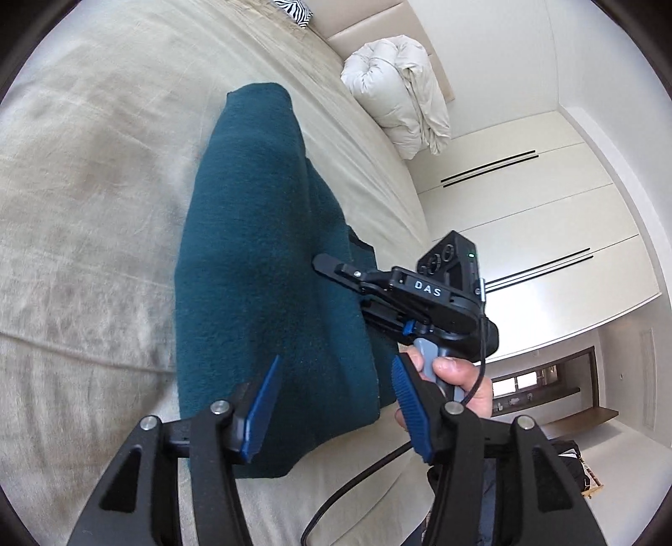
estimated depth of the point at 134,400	103 mm.
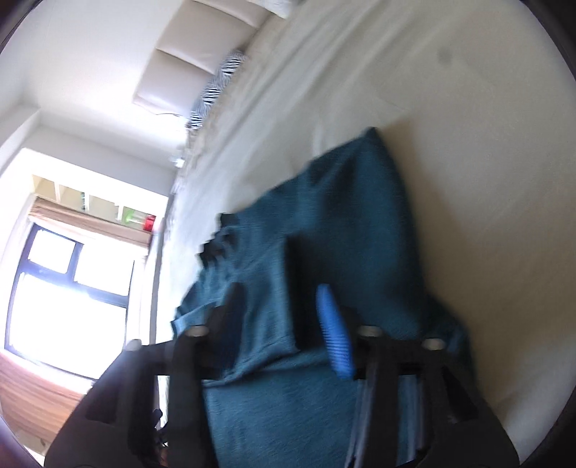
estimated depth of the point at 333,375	148 mm.
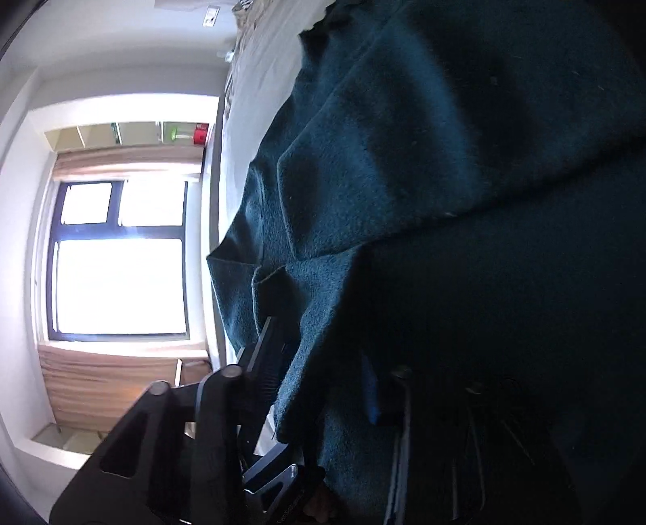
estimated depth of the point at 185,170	2199 mm.
